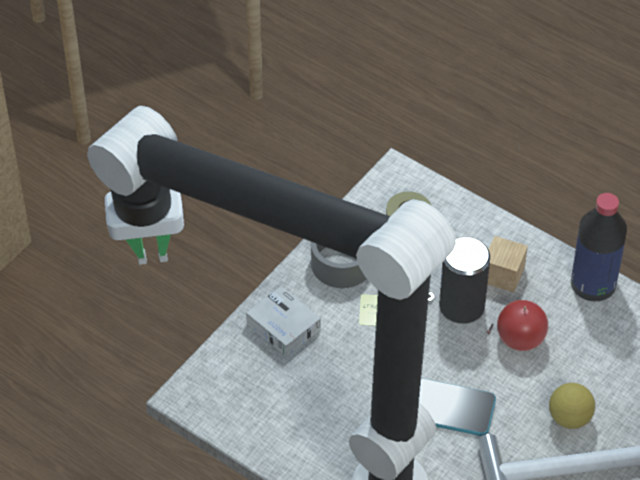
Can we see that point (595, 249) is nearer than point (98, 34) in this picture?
Yes

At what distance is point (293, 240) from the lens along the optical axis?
155.66 inches

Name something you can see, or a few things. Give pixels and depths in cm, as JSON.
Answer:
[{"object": "bottle", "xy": [599, 250], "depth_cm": 273.8}, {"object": "ball", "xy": [572, 405], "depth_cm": 264.6}]

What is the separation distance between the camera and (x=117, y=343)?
3.794 m

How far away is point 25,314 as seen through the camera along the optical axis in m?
3.838

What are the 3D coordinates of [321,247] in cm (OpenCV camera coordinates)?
(0.2, 1.1, 288.0)

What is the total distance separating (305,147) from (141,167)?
1.726 m

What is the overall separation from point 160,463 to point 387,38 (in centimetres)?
117.9

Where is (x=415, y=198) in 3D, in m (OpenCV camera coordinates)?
(0.142, -0.062, 2.926)

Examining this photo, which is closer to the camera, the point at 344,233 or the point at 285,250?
the point at 344,233

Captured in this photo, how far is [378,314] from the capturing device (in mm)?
2287

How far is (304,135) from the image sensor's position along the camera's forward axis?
4.131m

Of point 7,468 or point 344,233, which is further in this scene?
point 7,468

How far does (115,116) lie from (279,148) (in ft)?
1.180

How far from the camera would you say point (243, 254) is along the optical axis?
3931mm

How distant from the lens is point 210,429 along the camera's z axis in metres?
2.692

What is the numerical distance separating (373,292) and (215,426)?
319mm

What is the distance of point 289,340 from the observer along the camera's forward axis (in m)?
2.752
